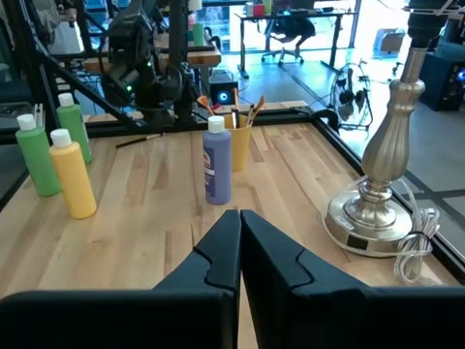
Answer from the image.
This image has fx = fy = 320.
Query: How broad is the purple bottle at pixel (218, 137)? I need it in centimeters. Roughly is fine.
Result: 5
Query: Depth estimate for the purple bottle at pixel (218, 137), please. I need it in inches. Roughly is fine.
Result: 21
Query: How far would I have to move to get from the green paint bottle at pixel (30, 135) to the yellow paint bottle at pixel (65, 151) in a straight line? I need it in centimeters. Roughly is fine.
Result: 12
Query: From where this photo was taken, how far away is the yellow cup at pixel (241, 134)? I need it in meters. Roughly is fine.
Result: 0.64
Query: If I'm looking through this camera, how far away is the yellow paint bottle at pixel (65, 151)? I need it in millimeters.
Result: 501
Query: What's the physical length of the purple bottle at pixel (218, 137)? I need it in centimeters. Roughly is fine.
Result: 16
